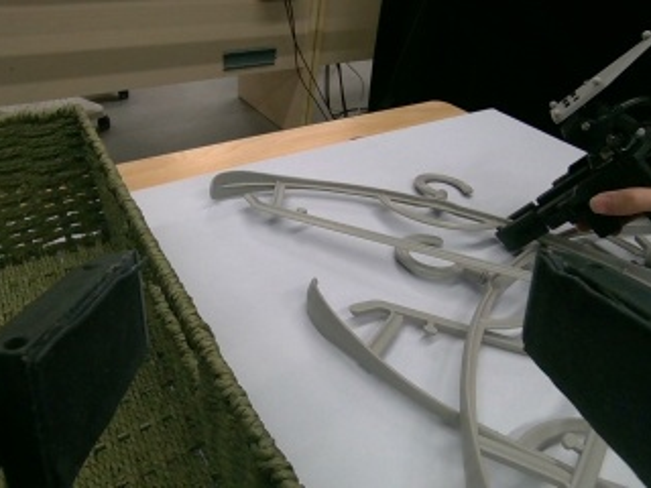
Straight-line distance, the surface at (572, 348) to the surface at (143, 419): 23.3 cm.
The range from the camera to the surface at (308, 438) is 25.7 cm.
The surface at (367, 342) lies at roughly 31.9 cm from the camera.
The Euclidean distance from the surface at (308, 438) to the surface at (149, 96) measures 217.1 cm.
